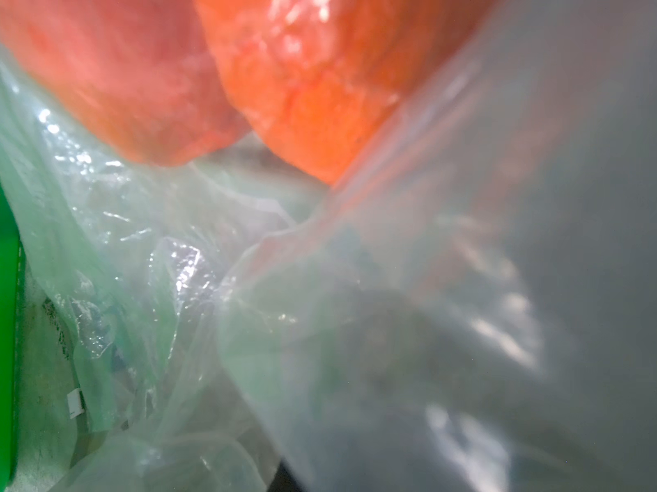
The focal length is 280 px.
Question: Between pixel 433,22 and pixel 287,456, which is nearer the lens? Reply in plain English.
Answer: It looks like pixel 433,22 is nearer.

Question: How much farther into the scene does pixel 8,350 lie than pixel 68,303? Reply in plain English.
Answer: Pixel 8,350 sits 3 centimeters further back.

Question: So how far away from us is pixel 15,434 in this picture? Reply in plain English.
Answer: 20 centimeters from the camera.

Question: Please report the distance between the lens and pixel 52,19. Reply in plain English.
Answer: 6 centimeters.

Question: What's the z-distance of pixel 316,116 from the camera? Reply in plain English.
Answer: Roughly 6 centimeters from the viewpoint.

